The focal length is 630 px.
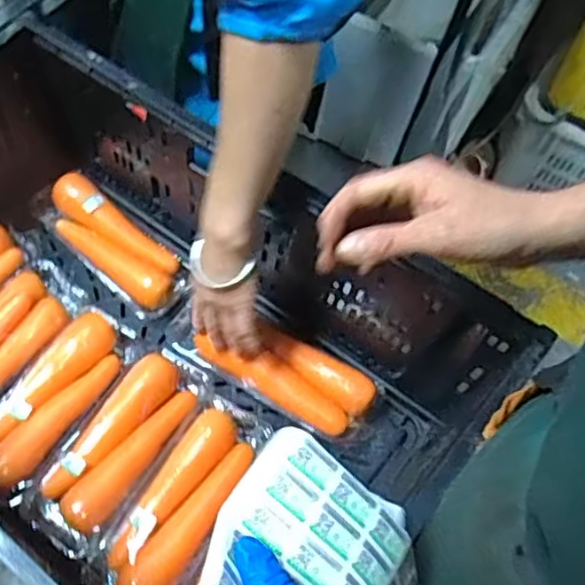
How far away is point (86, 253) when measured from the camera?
0.749m

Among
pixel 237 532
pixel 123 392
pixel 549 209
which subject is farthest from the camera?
pixel 123 392

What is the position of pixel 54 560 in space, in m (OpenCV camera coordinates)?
(-0.235, 0.266, 0.567)

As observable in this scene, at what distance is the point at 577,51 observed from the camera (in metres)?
1.334

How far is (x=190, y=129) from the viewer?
0.606 metres

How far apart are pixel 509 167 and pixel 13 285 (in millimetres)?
1269

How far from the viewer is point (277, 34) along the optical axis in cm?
44.9

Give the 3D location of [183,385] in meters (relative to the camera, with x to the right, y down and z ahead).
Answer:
(-0.126, 0.105, 0.690)

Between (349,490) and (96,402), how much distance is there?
39.5cm

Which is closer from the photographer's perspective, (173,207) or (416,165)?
(416,165)

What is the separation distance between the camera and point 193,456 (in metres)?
0.614

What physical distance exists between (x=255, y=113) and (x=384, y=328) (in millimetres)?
263

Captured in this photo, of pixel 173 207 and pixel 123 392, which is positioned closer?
pixel 123 392

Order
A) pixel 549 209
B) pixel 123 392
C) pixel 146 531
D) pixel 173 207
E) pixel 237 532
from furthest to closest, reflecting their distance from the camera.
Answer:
pixel 173 207
pixel 123 392
pixel 146 531
pixel 549 209
pixel 237 532

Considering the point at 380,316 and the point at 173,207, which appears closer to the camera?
the point at 380,316

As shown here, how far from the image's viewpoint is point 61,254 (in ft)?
2.505

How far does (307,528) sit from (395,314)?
342 millimetres

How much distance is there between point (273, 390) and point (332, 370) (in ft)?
0.224

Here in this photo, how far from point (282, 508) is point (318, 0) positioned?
0.318m

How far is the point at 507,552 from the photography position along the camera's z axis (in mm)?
312

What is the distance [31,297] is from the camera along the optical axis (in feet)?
2.219

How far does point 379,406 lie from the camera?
710mm

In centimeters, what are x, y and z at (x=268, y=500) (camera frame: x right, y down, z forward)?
(-1.4, 10.2, 30.2)
